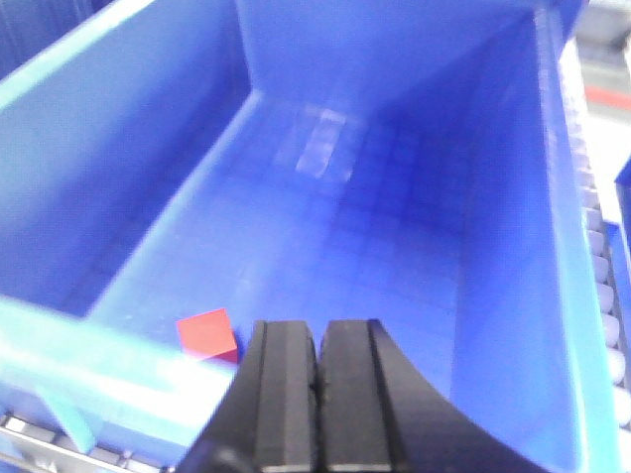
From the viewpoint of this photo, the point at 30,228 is 34.3 cm away.
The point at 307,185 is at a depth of 52.2 cm.
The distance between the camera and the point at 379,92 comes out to 57.6 cm.
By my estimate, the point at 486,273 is 37.3 cm from the camera.
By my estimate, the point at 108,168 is 41.4 cm from the camera.
